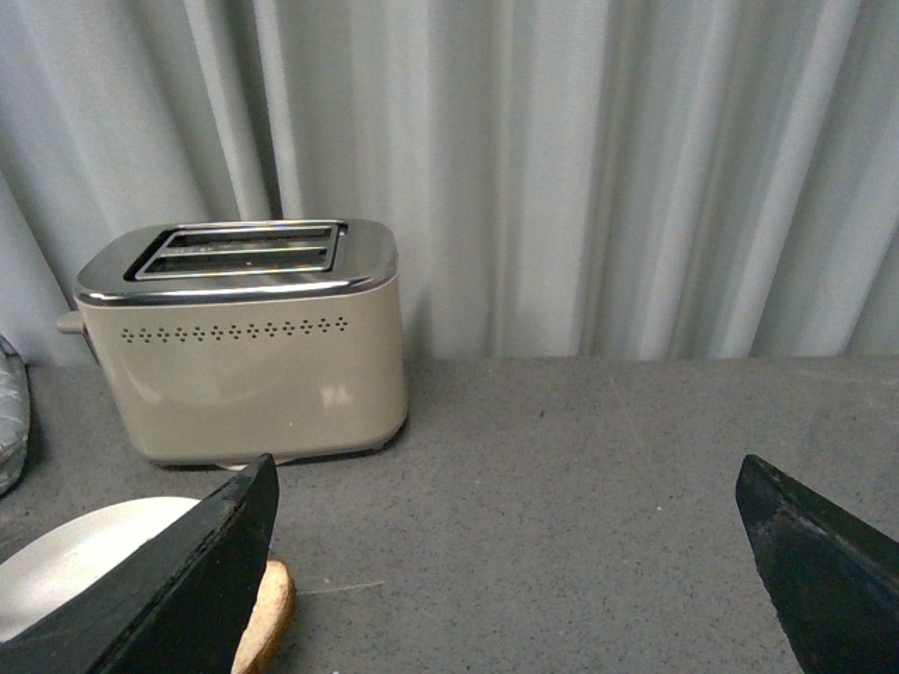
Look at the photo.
Query: Depth reading at the toaster, in millimeters? Answer in a sentence.
Result: The photo places the toaster at a depth of 431 mm.
Query: The toaster, left or right of the fingertips, and how much, in millimeters? Answer in a sentence.
Result: With respect to the gripper tips, the lateral displacement of the toaster is 167 mm to the left.
